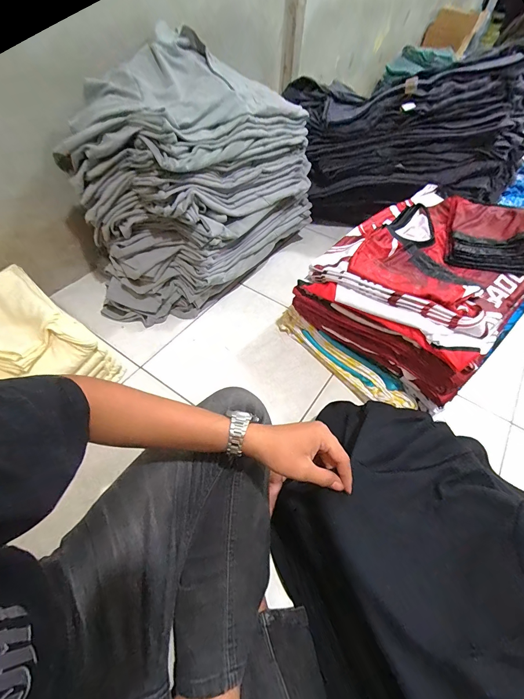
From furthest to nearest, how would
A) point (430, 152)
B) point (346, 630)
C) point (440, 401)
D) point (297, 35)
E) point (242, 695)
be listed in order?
point (297, 35) > point (430, 152) > point (440, 401) > point (346, 630) > point (242, 695)

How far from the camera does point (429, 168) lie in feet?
2.986

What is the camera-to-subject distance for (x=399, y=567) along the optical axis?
1.511 feet

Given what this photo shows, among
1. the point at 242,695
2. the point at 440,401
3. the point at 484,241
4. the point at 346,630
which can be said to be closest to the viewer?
the point at 242,695

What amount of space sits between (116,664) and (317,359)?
642 millimetres

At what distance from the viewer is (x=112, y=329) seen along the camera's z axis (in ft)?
2.745

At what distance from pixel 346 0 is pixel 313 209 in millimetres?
774

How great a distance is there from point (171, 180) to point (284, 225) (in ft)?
1.373

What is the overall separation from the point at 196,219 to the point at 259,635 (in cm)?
73.5

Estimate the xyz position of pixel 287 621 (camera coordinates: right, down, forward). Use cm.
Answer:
(3.9, 41.0, 48.5)

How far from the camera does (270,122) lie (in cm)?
74.1

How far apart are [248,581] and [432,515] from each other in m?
0.276

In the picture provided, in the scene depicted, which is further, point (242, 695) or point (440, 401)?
point (440, 401)

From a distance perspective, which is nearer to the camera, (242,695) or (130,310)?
(242,695)

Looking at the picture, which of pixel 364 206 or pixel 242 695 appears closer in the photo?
pixel 242 695

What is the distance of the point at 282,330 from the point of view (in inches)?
34.15

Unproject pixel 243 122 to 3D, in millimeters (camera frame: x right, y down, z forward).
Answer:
(-38, -478, 678)

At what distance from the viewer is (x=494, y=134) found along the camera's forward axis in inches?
32.59

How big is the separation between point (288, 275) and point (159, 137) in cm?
58.4

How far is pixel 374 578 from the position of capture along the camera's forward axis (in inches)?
18.50

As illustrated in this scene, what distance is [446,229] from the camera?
2.567ft

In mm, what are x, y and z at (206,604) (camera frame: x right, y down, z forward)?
(-74, 336, 424)

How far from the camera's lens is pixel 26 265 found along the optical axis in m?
0.806
